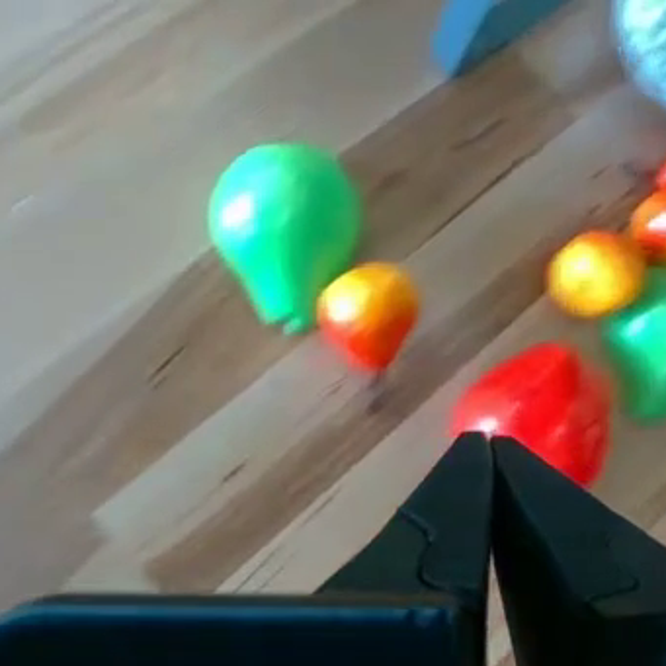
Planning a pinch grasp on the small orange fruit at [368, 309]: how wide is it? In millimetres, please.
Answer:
roughly 34 mm
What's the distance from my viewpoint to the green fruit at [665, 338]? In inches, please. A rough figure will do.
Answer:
roughly 9 in
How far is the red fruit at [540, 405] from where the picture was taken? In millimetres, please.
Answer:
roughly 217 mm
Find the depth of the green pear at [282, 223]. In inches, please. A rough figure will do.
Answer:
roughly 8 in
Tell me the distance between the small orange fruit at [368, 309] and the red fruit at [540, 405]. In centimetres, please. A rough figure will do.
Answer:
roughly 7 cm
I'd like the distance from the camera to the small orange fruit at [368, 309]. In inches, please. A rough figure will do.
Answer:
roughly 8 in
